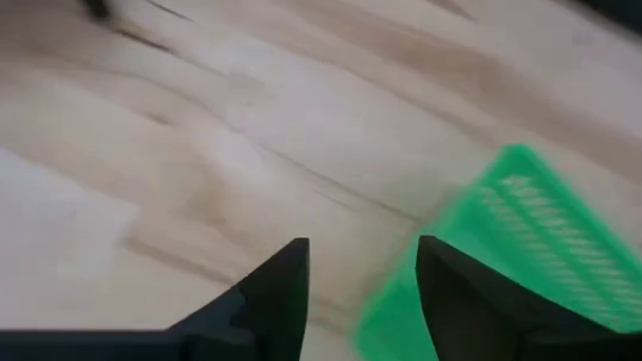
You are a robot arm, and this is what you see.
* **the green basket at pixel 544,251 distance to camera:** 20 cm.
* **pixel 338,161 depth estimate:** 21 cm.
* **direct distance the green basket at pixel 544,251–pixel 167,51:** 22 cm.
* **camera depth of pixel 390,203:** 21 cm.
* **estimated depth of pixel 223,55:** 21 cm.
* **pixel 92,135 range from camera:** 20 cm.
* **pixel 67,100 depth estimate:** 20 cm.
